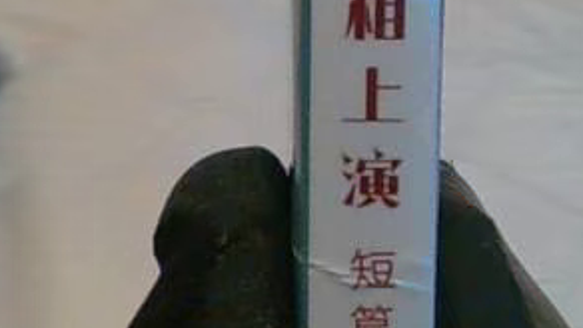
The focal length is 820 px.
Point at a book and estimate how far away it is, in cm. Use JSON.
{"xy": [368, 131], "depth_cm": 6.3}
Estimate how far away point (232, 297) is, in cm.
6.9
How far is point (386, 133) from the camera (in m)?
0.06
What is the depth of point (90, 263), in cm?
38.6
